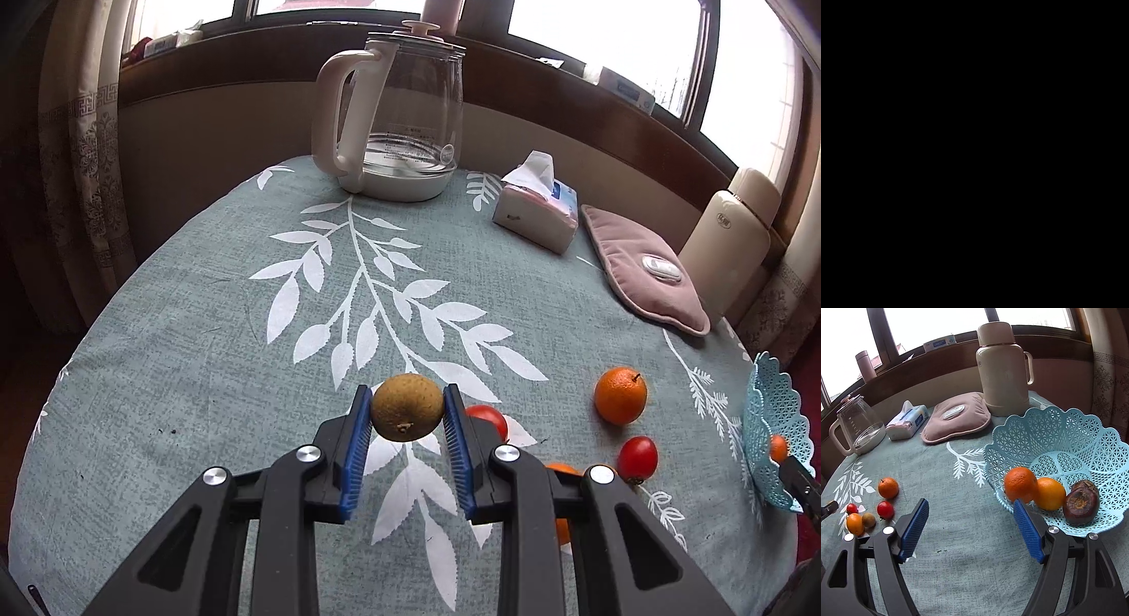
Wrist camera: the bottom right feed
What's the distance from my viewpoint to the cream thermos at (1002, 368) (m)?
0.278m.
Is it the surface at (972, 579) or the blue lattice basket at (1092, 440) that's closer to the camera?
The surface at (972, 579).
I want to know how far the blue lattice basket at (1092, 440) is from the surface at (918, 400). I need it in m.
0.602m.
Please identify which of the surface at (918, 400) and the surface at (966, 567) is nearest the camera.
The surface at (966, 567).
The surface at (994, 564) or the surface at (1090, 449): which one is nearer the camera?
The surface at (994, 564).
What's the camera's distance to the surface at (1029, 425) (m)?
0.232m.
